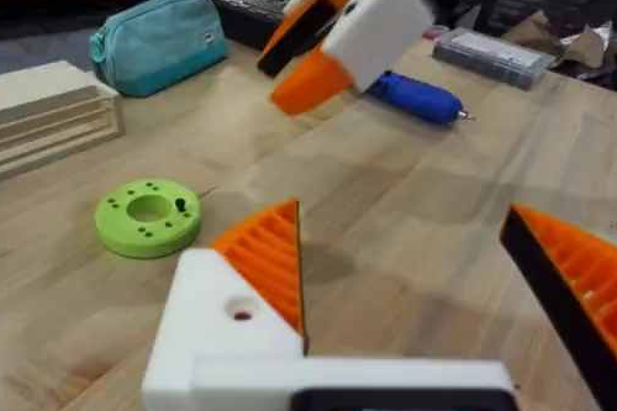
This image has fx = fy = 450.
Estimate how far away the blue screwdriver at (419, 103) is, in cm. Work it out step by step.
Actual size ≈ 4.7 cm
Edge pixels: (415, 115), (428, 84)
Apparent size = √((428 - 415)² + (115 - 84)²) = 34 px
Depth = focal length × actual size / apparent size = 450 × 4.7 / 34 = 62.2 cm
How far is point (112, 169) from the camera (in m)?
0.46
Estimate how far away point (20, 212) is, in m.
0.40
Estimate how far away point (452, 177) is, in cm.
52.9
